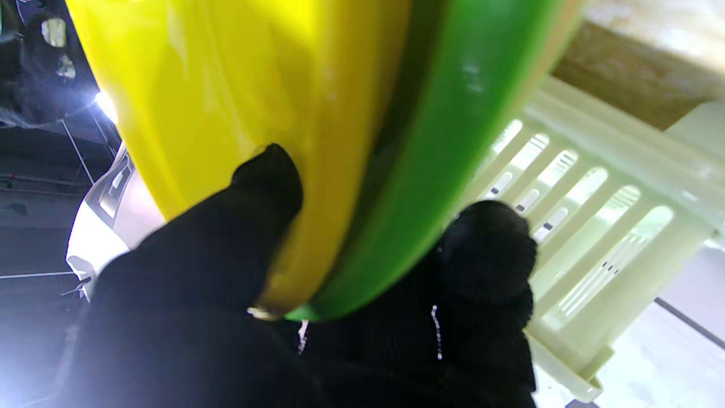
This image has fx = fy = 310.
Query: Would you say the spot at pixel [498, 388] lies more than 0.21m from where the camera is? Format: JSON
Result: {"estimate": false}
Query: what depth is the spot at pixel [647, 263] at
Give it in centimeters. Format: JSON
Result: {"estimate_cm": 19.2}
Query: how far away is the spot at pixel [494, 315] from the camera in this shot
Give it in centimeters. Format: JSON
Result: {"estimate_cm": 8.8}
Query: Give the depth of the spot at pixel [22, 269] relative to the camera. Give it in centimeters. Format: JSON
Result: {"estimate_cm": 225.4}
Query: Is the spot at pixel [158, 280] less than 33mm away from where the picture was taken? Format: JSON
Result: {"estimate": false}
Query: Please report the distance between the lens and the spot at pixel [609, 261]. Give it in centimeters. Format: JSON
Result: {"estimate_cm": 19.6}
